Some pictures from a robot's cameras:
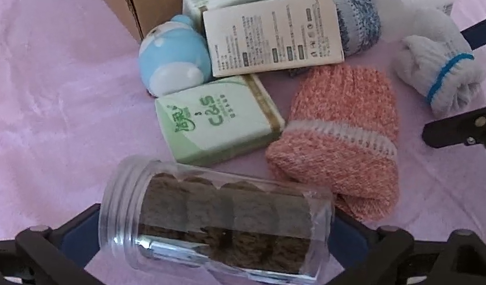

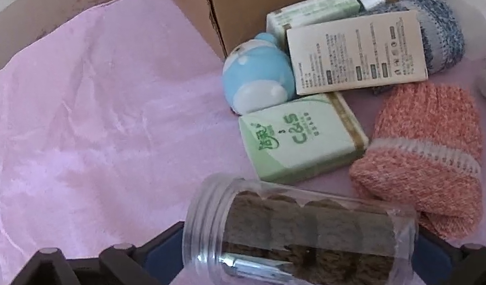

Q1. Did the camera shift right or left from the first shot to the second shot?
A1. left

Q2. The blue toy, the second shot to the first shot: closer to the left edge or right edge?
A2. left edge

